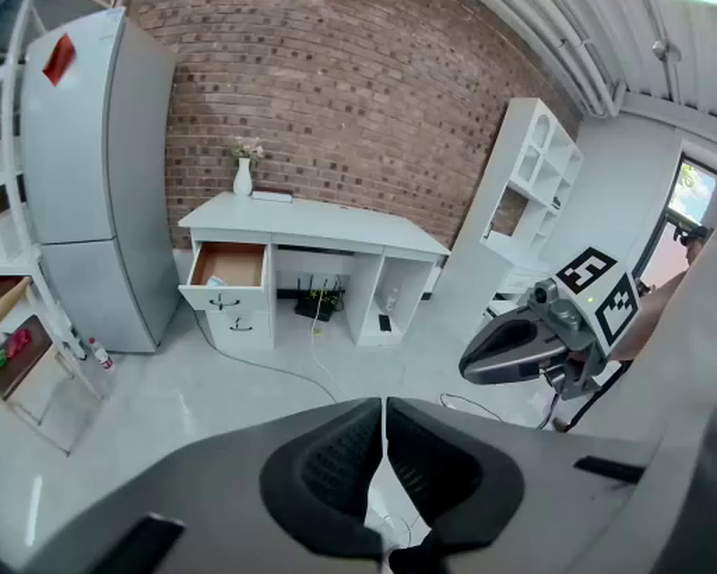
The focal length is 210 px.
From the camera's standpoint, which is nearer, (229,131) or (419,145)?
(229,131)

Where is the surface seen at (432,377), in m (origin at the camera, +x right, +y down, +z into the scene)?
(0.528, 0.664, 1.388)

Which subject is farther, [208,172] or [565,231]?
[565,231]

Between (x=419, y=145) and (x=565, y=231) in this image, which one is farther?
(x=565, y=231)

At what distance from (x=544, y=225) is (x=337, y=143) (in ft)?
7.796

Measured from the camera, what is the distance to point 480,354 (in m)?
0.201

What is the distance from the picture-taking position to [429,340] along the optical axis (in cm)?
172.4

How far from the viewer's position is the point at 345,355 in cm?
140.9

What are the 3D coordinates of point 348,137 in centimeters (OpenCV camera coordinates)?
(-8.8, -101.3, 127.6)

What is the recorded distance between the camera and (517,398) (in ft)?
4.350

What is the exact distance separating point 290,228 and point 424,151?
123.7 centimetres

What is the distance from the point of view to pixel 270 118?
108.7cm

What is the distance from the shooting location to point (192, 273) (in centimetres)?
79.7

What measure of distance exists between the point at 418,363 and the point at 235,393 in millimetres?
1218

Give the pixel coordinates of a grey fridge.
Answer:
(92, 180)

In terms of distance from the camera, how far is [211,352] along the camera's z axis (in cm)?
118.5

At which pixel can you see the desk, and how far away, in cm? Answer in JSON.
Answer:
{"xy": [316, 228], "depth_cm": 100.3}

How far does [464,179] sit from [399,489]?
2.303 metres

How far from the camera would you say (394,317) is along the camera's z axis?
164.4 cm
